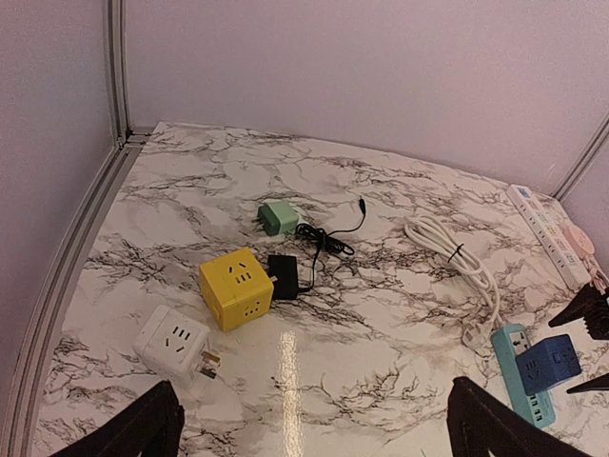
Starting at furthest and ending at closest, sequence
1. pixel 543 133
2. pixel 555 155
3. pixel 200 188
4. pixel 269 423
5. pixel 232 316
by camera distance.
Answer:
pixel 555 155 > pixel 543 133 > pixel 200 188 > pixel 232 316 > pixel 269 423

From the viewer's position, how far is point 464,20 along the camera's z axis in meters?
0.467

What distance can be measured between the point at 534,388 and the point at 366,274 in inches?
11.11

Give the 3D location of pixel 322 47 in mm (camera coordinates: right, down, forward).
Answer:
(21, -335, 508)

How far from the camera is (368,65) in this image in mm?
537

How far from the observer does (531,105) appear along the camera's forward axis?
23.44 inches

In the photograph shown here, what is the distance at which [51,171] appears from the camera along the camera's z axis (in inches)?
13.57

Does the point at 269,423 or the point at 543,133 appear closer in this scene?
the point at 269,423

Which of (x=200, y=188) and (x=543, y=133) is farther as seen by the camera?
(x=543, y=133)

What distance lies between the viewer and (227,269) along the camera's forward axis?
321 mm

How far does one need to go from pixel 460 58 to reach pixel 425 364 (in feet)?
1.826

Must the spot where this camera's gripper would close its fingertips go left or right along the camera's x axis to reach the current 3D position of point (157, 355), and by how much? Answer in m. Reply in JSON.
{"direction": "left", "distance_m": 0.134}

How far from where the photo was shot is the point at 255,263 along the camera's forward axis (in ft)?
1.097

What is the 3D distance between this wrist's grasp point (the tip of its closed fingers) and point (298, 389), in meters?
0.243

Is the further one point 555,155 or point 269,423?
point 555,155

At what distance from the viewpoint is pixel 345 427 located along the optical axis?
0.953 feet

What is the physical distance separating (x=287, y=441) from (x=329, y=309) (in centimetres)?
16.6

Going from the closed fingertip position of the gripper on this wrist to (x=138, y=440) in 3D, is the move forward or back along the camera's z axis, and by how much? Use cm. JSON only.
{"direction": "back", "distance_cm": 2.7}

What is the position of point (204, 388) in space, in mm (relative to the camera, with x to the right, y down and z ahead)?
(-107, 155, 287)

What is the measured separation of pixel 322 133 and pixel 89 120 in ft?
1.470

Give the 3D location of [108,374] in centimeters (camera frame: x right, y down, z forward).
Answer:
(-20.9, 14.4, 26.6)

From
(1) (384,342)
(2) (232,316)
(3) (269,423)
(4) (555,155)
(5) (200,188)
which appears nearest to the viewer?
(3) (269,423)

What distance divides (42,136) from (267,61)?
393 millimetres

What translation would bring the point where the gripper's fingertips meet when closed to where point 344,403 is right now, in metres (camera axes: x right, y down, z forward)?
(0.036, 0.125, 0.216)

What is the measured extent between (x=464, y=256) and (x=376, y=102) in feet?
1.115

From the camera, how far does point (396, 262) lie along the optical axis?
0.463m

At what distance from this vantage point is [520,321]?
43.8cm
